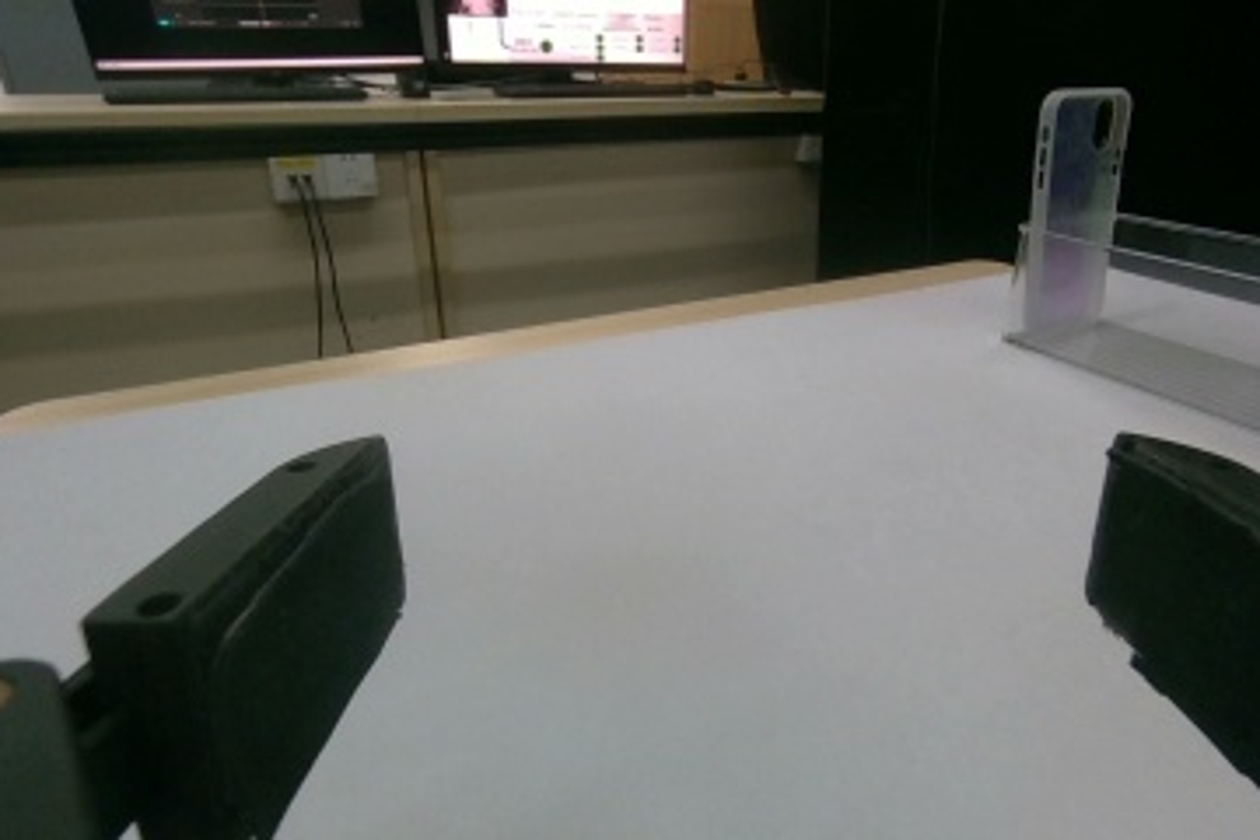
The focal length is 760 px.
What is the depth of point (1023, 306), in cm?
46.5
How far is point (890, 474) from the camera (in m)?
0.333
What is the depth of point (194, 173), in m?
1.212
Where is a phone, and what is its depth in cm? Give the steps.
Pixel: (1083, 113)
Endpoints: (1055, 327), (1089, 88)
Span in the image = √((1089 − 1055)² + (327 − 88)²) = 241 px
Actual span ≈ 14.1 cm
Depth = focal length × actual span / span in the image = 760 × 14.1 / 241 = 44.5 cm
